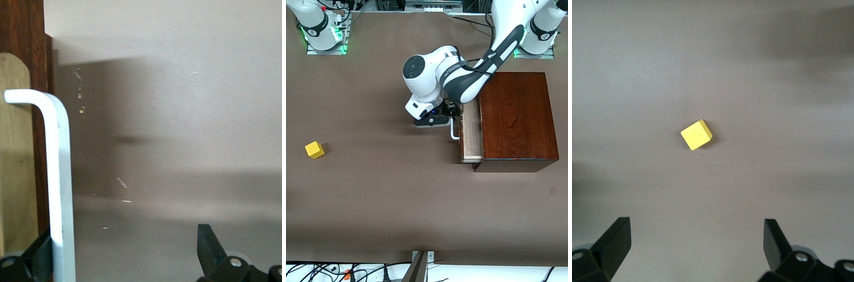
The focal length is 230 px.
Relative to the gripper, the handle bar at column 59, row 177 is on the left.
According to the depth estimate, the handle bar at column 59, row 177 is 4.9 in from the camera.
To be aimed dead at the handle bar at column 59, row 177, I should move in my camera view up.
